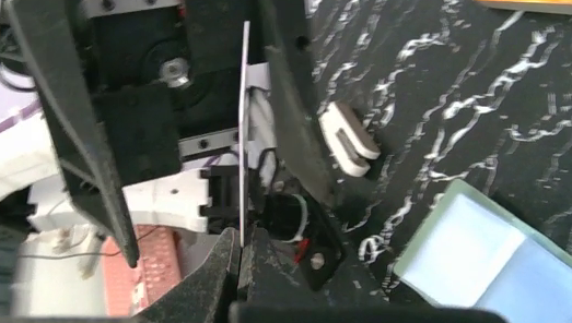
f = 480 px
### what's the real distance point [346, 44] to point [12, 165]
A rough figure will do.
43 centimeters.

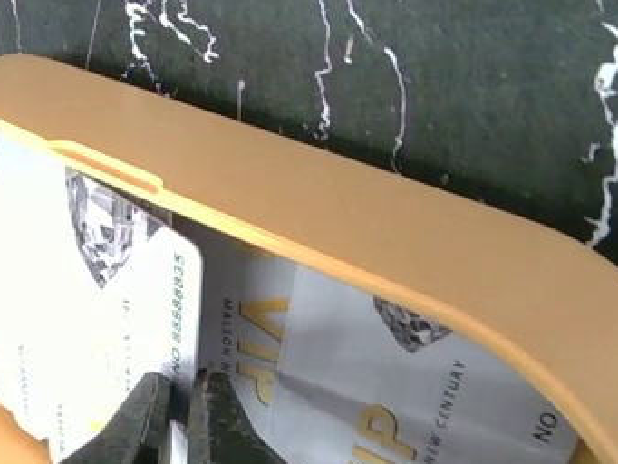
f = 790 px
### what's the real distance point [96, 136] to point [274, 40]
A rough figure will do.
4 centimeters.

